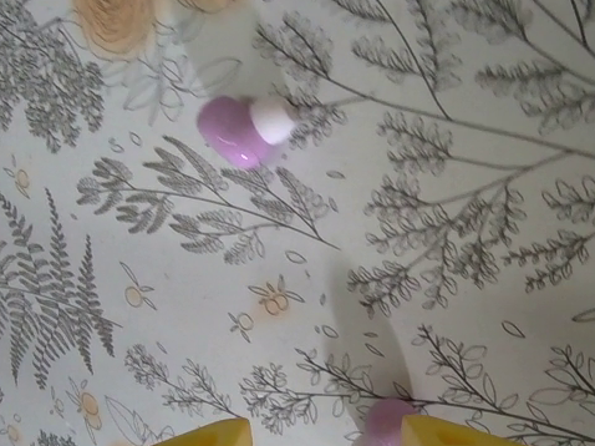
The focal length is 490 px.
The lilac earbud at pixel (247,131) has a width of 2.0 cm.
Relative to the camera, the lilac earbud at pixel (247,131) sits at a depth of 12.5 cm.
